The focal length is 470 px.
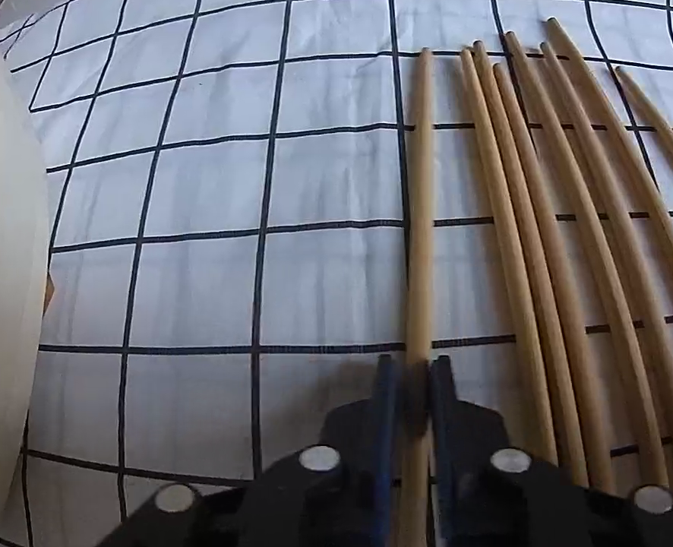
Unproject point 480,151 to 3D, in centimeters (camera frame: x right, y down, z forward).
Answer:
(4.9, -4.2, 15.0)

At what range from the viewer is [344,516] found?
0.234 ft

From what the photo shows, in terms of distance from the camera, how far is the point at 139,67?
190mm

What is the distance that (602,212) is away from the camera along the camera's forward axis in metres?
0.137

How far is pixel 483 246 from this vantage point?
14.0 cm

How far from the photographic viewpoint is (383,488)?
0.248ft

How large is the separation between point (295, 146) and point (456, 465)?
0.121 m

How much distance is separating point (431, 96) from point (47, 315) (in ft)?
0.548

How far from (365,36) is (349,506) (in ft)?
0.572

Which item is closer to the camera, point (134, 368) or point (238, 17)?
point (134, 368)

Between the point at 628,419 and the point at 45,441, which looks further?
the point at 45,441

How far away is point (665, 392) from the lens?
112mm

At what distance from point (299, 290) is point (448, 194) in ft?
0.187

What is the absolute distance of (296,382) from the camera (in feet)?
0.430

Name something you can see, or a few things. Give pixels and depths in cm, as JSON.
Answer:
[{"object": "checked cloth", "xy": [232, 170], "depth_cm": 16.1}]

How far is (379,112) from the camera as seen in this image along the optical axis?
6.39 inches

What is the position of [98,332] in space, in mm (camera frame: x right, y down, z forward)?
(-83, 21, 146)

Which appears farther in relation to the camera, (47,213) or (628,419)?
(47,213)
